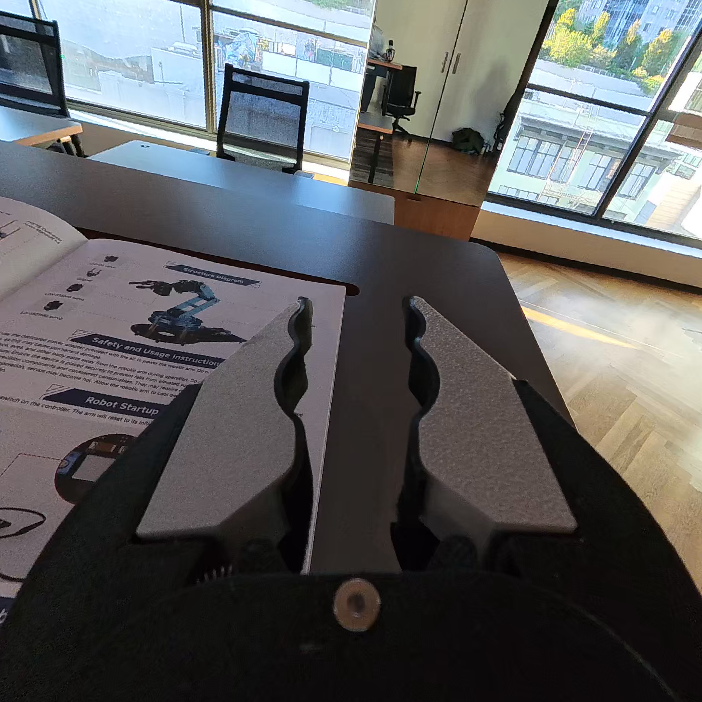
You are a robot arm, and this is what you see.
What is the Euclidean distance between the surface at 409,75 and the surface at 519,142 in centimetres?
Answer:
approximately 124.3 centimeters
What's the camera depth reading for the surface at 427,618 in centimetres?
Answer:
approximately 5.0 centimeters
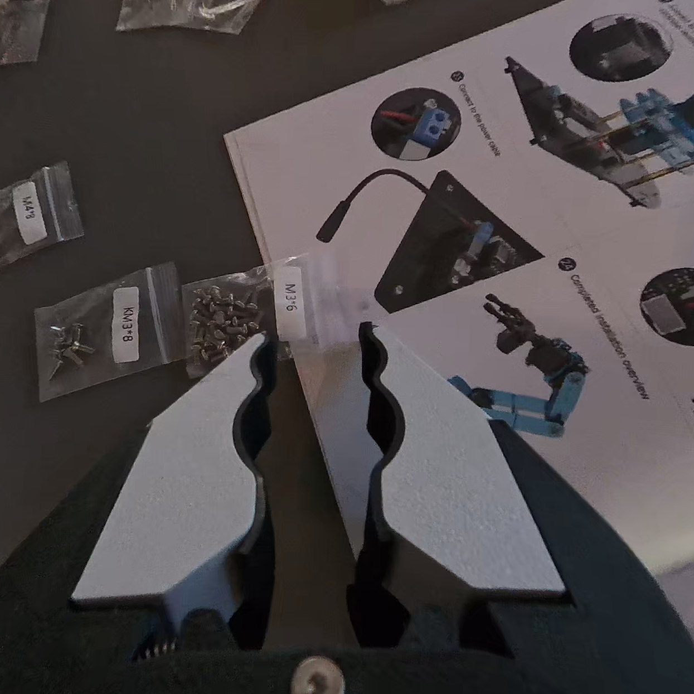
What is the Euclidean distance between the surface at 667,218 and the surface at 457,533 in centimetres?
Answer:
approximately 14.0 centimeters
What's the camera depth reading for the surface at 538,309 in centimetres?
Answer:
approximately 15.1 centimeters
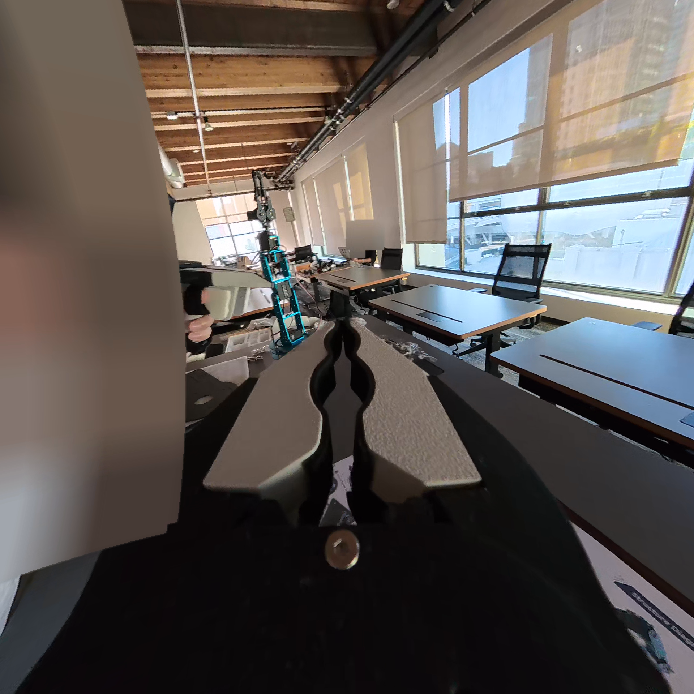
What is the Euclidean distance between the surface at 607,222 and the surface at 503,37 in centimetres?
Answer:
approximately 210.7 centimeters
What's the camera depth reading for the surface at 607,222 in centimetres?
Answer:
approximately 278.2 centimeters
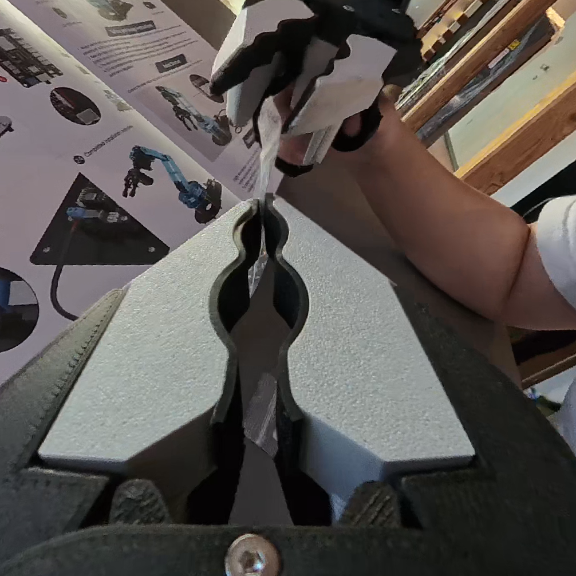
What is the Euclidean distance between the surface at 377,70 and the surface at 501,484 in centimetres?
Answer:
approximately 18.9 centimeters
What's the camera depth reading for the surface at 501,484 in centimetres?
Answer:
approximately 6.6 centimeters
